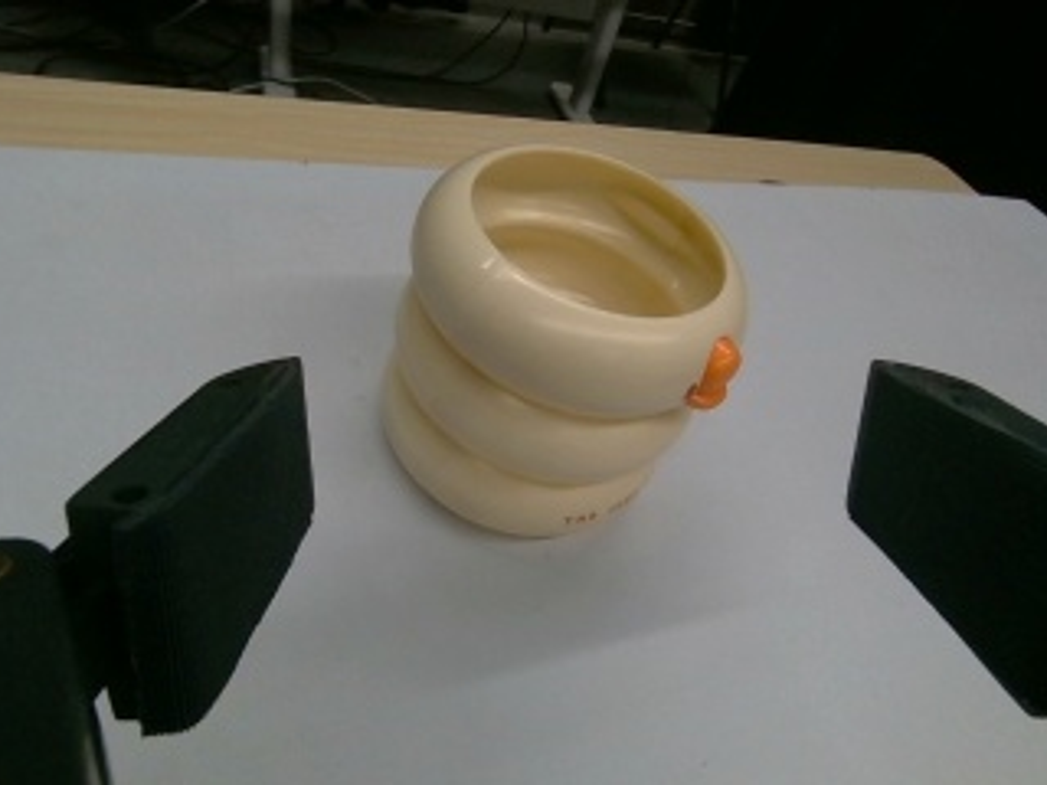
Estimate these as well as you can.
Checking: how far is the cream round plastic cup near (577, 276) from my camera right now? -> 26.6 centimetres
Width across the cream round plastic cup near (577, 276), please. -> 9.0 centimetres
